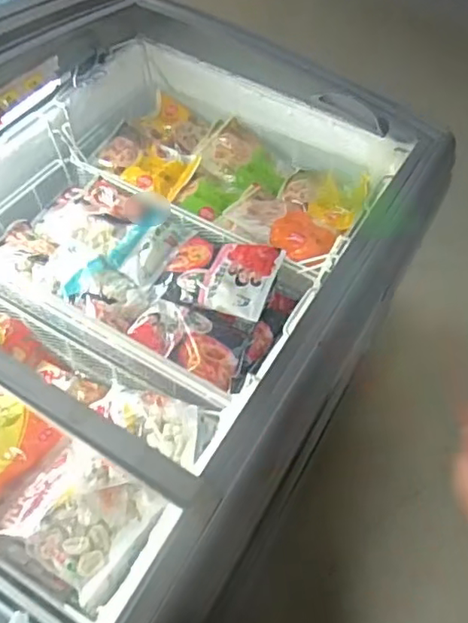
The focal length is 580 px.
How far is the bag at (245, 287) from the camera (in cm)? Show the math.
Edges: (256, 244), (228, 315)
Real size ≈ 14.1 cm
Size in the image = √((256 - 228)² + (315 - 244)²) = 76 px
Distance from the camera = focal length · real size / size in the image = 580 · 14.1 / 76 = 107.6 cm
